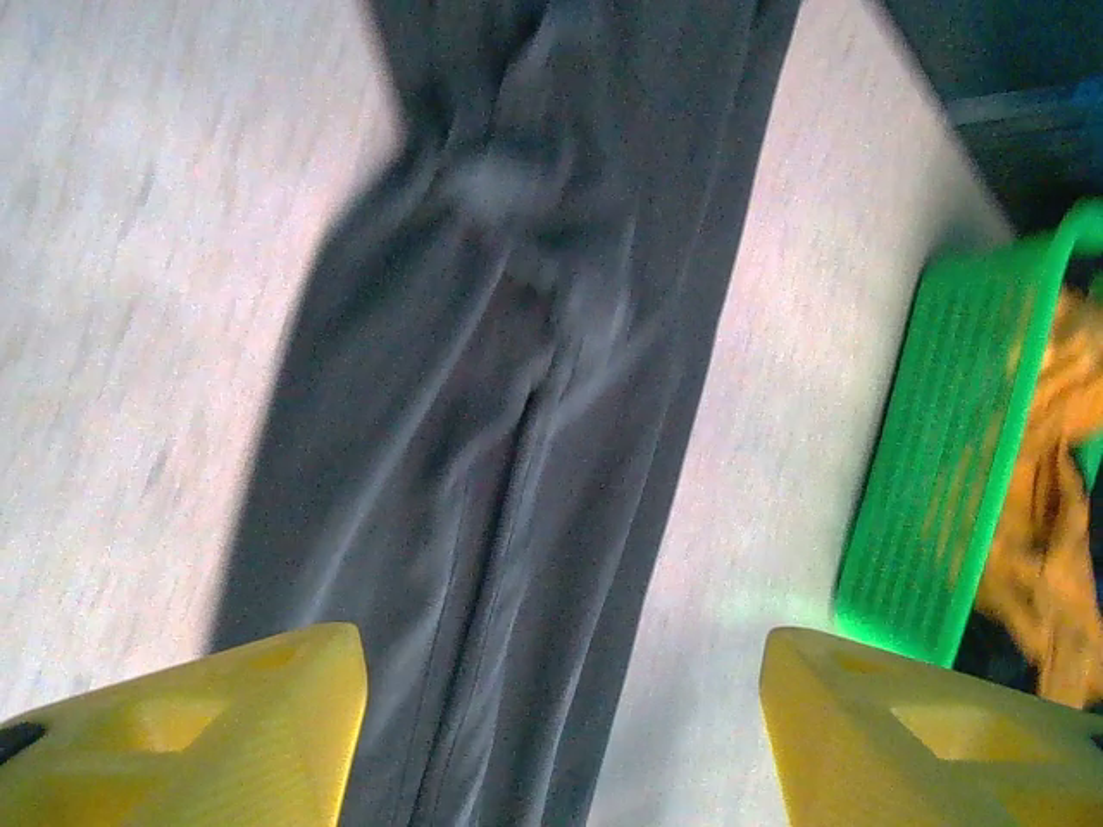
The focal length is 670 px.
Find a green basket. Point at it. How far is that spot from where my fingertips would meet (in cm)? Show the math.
Where the fingertips would meet: at (560, 659), depth ~ 9.3 cm
Green basket: at (983, 314), depth ~ 45.0 cm
Ahead = object depth - fingertip depth = 45.0 - 9.3 = 35.7 cm
Right of the fingertips ~ 29.1 cm
Down from the fingertips ~ -10.1 cm
Straight-line distance = sqrt(ahead**2 + right**2 + down**2) = sqrt(35.7**2 + 29.1**2 + (-10.1)**2) = 47.2 cm
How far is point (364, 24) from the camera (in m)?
0.214
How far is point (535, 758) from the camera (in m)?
0.336
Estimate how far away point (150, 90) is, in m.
0.182
